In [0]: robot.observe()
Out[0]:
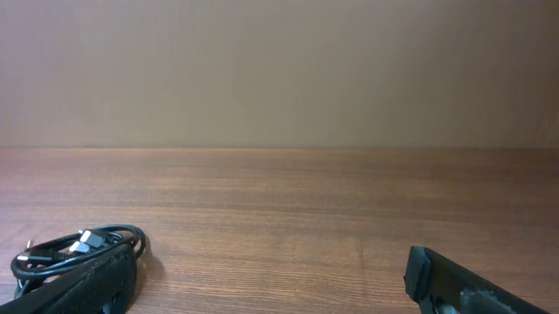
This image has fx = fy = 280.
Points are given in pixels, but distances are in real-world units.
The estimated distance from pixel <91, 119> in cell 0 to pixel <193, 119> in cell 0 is two hundred forty-eight millimetres.
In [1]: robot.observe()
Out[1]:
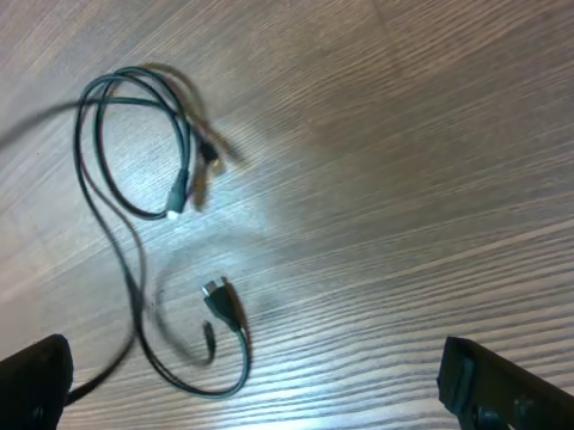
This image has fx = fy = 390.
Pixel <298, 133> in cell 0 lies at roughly six hundred twenty-three millimetres from the camera.
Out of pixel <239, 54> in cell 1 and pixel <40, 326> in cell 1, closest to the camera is pixel <239, 54> in cell 1.
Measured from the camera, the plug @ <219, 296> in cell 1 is three hundred fifty-five millimetres away.
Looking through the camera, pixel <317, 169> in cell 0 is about five hundred thirty-two millimetres away.
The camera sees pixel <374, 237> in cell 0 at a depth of three hundred sixty-four millimetres.
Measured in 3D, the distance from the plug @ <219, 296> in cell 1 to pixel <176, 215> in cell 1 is eighty-seven millimetres.
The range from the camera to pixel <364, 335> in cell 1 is three hundred thirteen millimetres.
